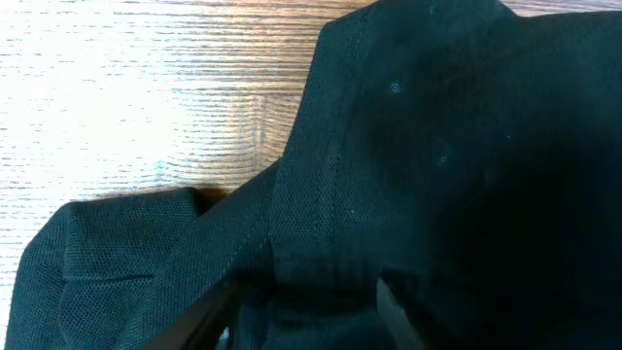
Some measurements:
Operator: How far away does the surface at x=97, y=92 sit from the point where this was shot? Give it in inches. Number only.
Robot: 4.4
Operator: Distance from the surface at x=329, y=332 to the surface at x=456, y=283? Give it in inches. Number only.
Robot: 1.9
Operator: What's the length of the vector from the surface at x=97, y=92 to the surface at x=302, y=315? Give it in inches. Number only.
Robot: 4.2
